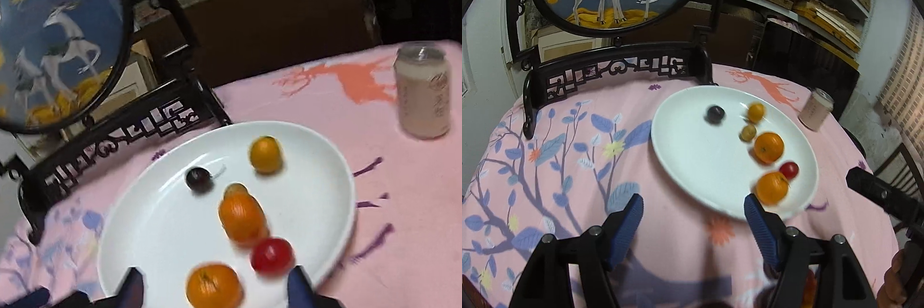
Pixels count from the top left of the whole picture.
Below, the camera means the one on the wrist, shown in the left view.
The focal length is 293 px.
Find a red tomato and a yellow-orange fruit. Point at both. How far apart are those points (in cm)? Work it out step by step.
Red tomato: pixel (271, 256), depth ≈ 20.7 cm
Yellow-orange fruit: pixel (266, 154), depth ≈ 29.0 cm
Gap in the image plane ≈ 8.7 cm
Depth gap = 29.0 − 20.7 = 8.3 cm
Straight-line distance = √(gap in the image plane² + depth gap²) = √(8.7² + 8.3²) = 12.0 cm
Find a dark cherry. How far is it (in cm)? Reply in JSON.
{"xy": [199, 179], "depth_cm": 31.1}
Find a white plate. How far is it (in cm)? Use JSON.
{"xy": [155, 239], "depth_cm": 30.7}
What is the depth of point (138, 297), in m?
0.110
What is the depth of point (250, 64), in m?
1.017
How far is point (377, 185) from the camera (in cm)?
24.2
